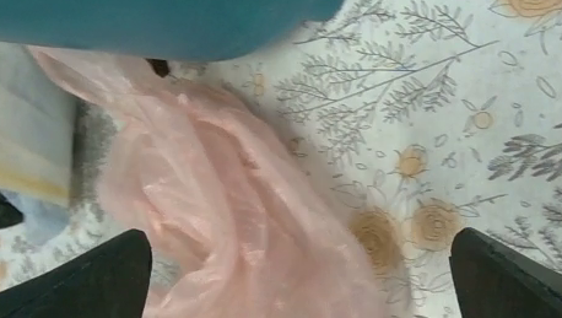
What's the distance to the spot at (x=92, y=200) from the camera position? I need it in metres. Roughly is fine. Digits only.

0.54

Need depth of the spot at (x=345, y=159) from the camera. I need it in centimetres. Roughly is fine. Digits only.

34

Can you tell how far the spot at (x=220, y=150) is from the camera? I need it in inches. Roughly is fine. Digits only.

13

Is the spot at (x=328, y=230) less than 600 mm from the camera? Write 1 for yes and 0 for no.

1

